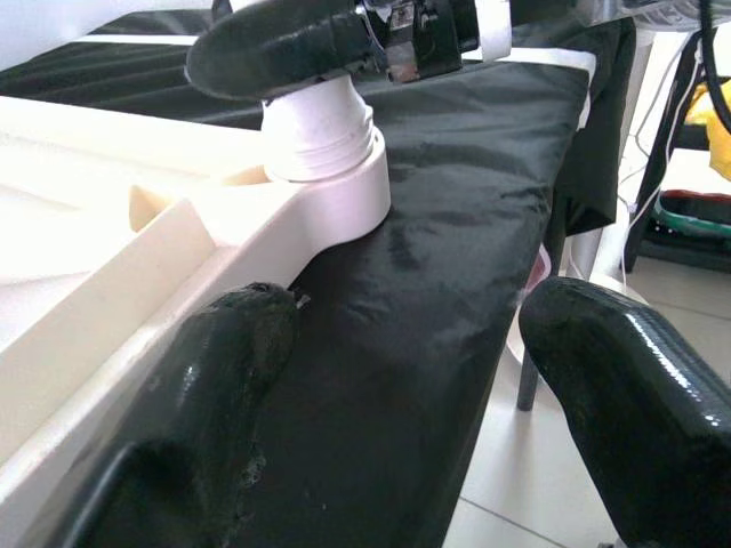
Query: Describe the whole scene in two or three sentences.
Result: Dark, rounded gripper fingers reach into view over a surface covered with shiny black cloth. On the cloth sits a white plastic frame or tray with a rounded corner, and a white ribbed cylindrical piece stands in that corner. To the right there is a pale tiled floor, with cables and some colourful items in the background.
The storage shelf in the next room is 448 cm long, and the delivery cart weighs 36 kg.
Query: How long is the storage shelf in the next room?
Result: 448 cm
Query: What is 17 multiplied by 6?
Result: 102
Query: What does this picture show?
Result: It shows a gripper's dark fingers around the corner of a white plastic frame or tray on a black-covered table.
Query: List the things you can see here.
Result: Dark gripper fingers, a white plastic frame, a white ribbed cylinder, black cloth, pale floor tiles, cables and something yellow.
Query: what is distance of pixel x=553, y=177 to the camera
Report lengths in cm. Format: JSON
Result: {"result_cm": 23.8}
